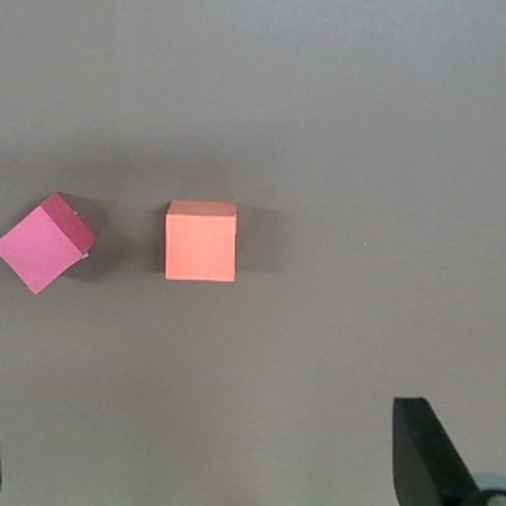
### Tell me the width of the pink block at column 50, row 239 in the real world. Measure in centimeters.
Probably around 7.2 centimeters.

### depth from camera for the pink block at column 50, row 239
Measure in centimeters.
58.8 centimeters.

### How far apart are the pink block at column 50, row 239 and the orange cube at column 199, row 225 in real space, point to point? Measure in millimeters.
Approximately 131 millimeters.

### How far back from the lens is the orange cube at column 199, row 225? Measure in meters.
0.588 meters, roughly.

